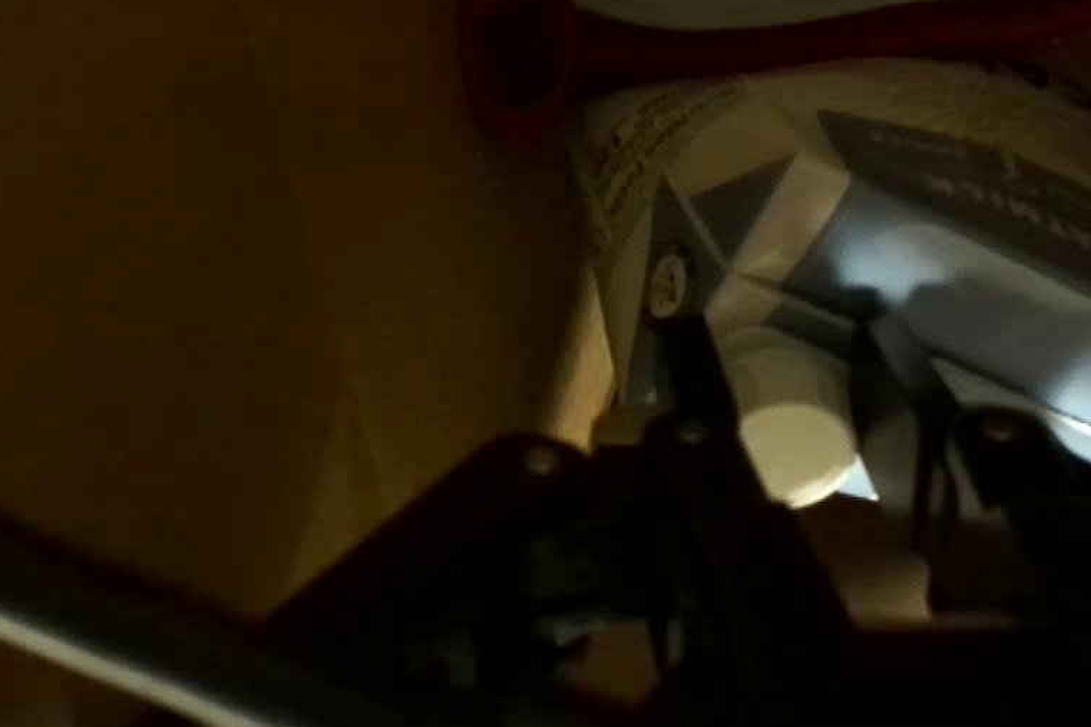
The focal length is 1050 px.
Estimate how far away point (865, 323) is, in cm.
17.0
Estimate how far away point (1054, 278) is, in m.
0.17
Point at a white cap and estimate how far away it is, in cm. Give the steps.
Location: (789, 380)
Endpoints: (775, 330), (817, 501)
Size in pixels = √((817 − 775)² + (501 − 330)²) = 176 px
Physical size ≈ 2.9 cm
Distance from the camera = focal length × physical size ÷ size in pixels = 1050 × 2.9 ÷ 176 = 17.3 cm
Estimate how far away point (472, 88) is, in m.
0.22
